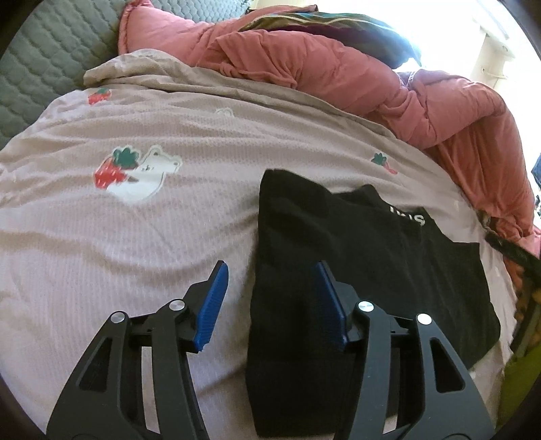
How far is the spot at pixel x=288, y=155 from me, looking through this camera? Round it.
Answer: 0.27 m or so.
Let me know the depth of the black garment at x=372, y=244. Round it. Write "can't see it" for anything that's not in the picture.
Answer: Estimated at 0.17 m.
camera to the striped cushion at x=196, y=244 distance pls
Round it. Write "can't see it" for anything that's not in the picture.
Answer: can't see it
